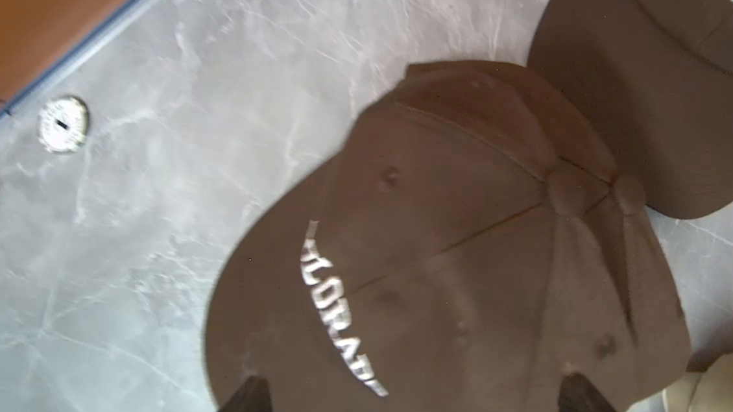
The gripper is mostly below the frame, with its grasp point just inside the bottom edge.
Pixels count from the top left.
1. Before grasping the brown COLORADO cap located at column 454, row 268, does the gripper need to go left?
no
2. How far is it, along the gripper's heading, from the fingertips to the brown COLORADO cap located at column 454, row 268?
5.8 cm
